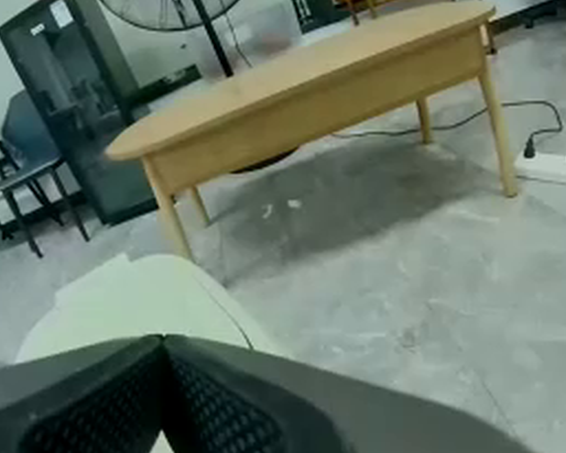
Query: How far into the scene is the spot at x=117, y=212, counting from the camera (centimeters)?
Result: I'd estimate 140.7 cm.
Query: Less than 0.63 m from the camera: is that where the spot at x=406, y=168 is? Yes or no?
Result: no
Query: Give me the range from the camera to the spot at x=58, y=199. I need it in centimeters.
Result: I'd say 181.7 cm.
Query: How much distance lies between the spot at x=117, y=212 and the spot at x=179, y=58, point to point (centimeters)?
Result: About 104.2 cm apart.
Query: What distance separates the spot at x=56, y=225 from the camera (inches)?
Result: About 66.6 in from the camera.
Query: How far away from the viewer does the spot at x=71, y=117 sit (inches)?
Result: 44.8 in, roughly.
